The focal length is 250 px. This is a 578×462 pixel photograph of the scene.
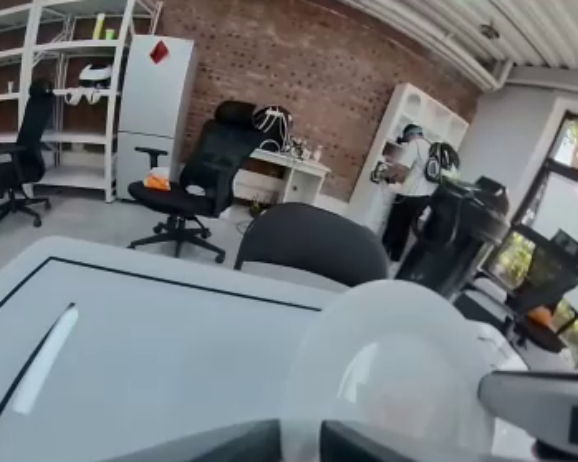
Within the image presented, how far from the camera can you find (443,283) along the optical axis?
234 millimetres

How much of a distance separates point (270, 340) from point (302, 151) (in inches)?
98.02

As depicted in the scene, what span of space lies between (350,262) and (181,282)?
531mm

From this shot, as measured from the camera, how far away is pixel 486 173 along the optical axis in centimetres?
259.8

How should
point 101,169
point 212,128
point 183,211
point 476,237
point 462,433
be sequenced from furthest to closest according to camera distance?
1. point 101,169
2. point 212,128
3. point 183,211
4. point 476,237
5. point 462,433

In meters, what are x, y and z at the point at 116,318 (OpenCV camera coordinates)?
(-0.160, 0.072, 0.195)

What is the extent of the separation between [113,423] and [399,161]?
10.517 feet

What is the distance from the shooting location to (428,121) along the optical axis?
2.719m

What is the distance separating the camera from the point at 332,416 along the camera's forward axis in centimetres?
9.8

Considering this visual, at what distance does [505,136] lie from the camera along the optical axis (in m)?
2.435

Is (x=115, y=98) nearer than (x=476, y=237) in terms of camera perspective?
No

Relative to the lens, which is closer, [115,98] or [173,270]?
[173,270]

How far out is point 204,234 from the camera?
1887mm

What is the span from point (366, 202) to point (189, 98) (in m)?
2.127

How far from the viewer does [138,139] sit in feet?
6.802

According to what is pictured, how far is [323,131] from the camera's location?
2.901 metres

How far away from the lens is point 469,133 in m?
2.966

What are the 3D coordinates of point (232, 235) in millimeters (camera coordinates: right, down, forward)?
(-507, 35, 2263)

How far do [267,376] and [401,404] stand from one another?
11.7 cm

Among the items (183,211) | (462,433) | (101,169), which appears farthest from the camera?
(101,169)

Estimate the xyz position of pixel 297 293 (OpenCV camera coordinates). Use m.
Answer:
(0.011, 0.080, 0.313)

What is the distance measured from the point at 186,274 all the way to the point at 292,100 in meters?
2.856
